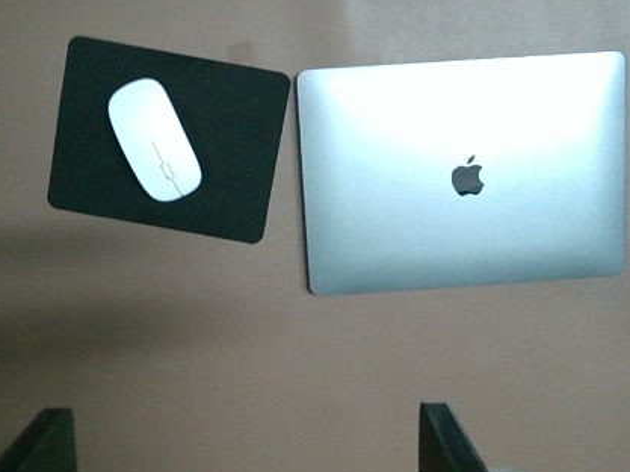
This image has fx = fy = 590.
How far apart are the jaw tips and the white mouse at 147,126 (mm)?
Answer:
Distance is 393 millimeters.
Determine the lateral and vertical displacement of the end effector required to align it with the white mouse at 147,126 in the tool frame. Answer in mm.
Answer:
It's 114 millimeters left and 93 millimeters up in the gripper's frame.
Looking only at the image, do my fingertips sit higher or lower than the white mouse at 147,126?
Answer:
In the image, the fingertips appear lower than the white mouse at 147,126.
